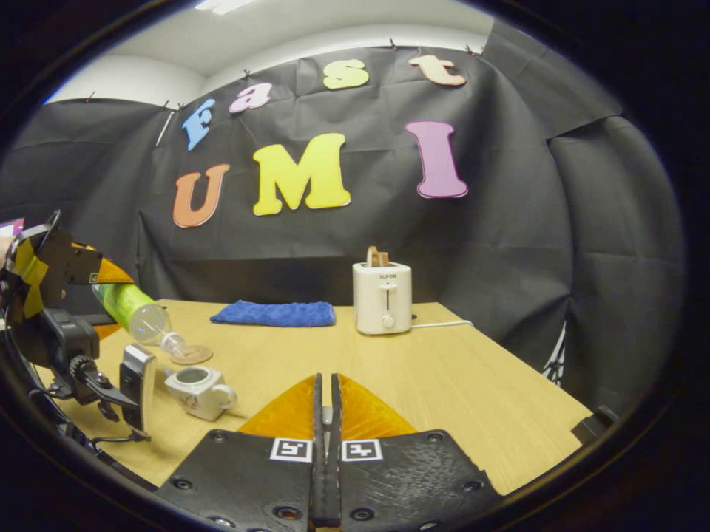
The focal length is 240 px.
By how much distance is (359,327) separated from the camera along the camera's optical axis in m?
0.53

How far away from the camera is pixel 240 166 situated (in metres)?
0.79

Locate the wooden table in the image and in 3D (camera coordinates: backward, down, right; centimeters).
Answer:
[447, 384], at (-27.8, 18.8, 13.6)

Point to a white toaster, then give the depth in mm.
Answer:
(381, 298), 497 mm

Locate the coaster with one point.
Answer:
(191, 355)

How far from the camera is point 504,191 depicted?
0.60m

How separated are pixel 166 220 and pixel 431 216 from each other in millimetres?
1126

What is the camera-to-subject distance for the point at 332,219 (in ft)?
2.42

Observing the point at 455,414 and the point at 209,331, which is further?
the point at 209,331

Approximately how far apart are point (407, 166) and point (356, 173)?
16.9cm

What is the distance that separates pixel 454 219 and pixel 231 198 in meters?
0.80

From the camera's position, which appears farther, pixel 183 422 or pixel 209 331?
pixel 209 331

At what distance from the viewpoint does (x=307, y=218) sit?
0.75 metres

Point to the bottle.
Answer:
[139,315]

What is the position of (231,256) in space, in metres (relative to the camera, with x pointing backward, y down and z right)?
(-0.787, -0.045, -0.452)

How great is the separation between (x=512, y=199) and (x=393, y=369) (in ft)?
2.16

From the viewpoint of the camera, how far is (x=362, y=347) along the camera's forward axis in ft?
1.46

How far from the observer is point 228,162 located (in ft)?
2.63

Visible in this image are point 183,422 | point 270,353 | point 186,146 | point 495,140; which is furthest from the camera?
point 186,146

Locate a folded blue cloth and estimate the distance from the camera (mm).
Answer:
(275, 313), 626 mm

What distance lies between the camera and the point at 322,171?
73.6 centimetres

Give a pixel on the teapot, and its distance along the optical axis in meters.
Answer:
(200, 389), 0.174 meters

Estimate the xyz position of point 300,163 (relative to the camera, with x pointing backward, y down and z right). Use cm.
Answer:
(-75.1, -41.5, -18.4)
